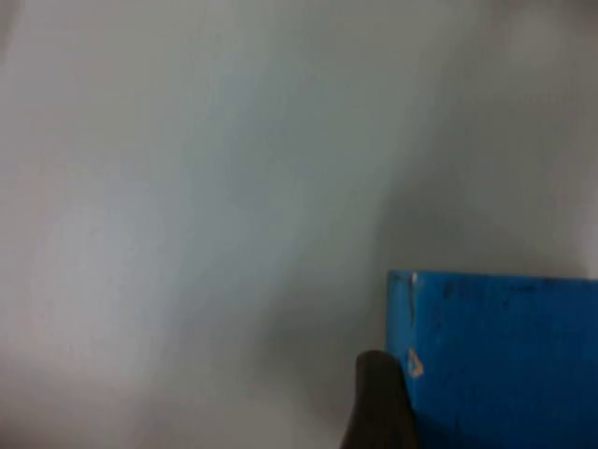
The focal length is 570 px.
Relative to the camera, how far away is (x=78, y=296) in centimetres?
15.7

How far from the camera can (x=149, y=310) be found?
0.506 ft

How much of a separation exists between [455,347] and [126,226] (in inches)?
3.78

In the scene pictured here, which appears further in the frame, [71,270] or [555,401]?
[71,270]

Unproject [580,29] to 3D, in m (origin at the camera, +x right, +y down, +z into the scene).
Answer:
(0.069, -0.052, 0.141)

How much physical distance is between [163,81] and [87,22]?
0.028 m

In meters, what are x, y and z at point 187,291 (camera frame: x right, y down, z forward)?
(-0.030, 0.014, 0.153)

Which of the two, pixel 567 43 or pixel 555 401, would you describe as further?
pixel 567 43

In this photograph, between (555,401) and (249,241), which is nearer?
(555,401)

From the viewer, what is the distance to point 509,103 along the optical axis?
0.471ft

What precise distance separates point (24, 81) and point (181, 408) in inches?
3.97

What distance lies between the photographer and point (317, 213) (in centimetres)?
15.1

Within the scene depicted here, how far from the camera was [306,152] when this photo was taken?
151 millimetres

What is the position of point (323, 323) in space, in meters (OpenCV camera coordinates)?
(0.007, 0.022, 0.149)

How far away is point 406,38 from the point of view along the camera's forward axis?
0.147 m

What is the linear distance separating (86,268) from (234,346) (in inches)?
1.81

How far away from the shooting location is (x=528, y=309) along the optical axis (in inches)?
3.90

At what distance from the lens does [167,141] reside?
0.155 meters

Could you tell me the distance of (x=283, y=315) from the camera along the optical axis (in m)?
0.151
